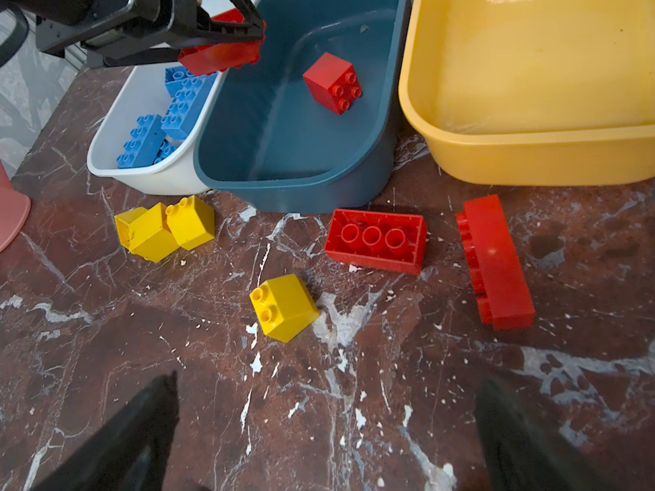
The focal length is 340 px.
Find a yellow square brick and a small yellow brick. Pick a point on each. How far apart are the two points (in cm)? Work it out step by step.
Yellow square brick: at (285, 307), depth: about 22.7 cm
Small yellow brick: at (154, 244), depth: about 32.0 cm
Gap across the image: about 13.6 cm
Depth gap = 32.0 - 22.7 = 9.3 cm
Total distance = sqrt(gap across the image^2 + depth gap^2) = sqrt(13.6^2 + 9.3^2) = 16.5 cm
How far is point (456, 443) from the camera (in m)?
0.178
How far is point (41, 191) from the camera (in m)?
0.521
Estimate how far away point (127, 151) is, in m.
0.374
